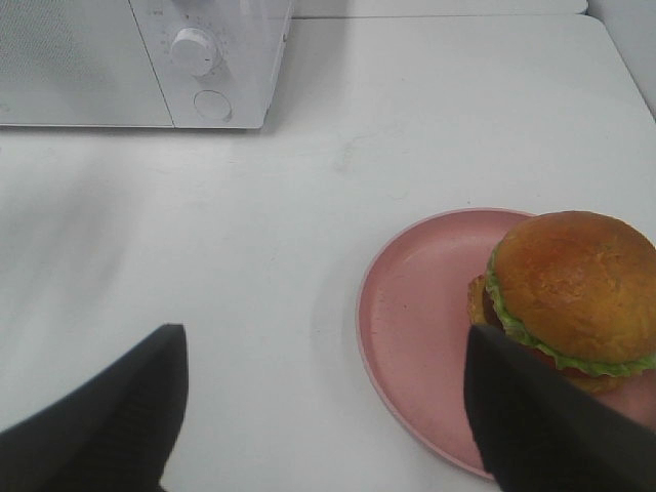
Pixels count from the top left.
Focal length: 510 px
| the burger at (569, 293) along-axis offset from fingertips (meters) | 0.15 |
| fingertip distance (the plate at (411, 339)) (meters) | 0.27 |
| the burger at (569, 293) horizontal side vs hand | right |
